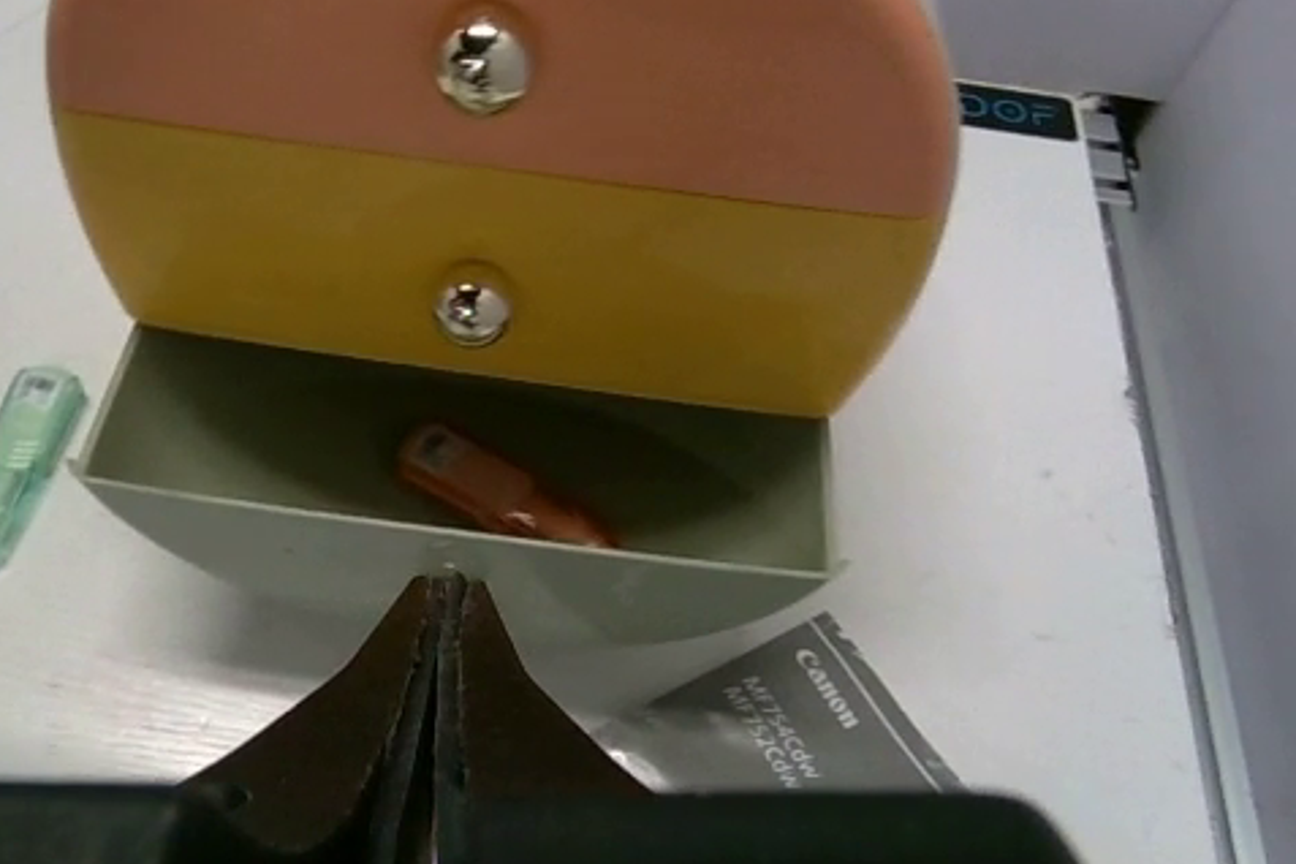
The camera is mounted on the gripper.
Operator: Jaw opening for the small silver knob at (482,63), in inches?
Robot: I'd say 0.7 in.
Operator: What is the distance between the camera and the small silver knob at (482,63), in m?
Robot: About 0.216 m.
